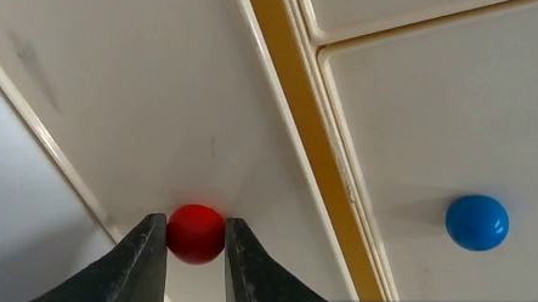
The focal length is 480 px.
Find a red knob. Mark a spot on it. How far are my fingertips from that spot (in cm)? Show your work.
Where the fingertips would meet: pixel (196, 226), depth ≈ 14.9 cm
Red knob: pixel (196, 234), depth ≈ 15.0 cm
Ahead = object depth − fingertip depth = 15.0 − 14.9 = 0.1 cm
Right of the fingertips ≈ 0.0 cm
Down from the fingertips ≈ 0.3 cm
Distance = √(ahead² + right² + down²) = √(0.1² + 0.0² + 0.3²) = 0.3 cm
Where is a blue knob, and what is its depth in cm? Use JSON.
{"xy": [476, 222], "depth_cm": 15.6}
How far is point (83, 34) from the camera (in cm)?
12.8
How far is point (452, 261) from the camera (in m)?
0.183
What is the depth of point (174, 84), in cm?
13.6
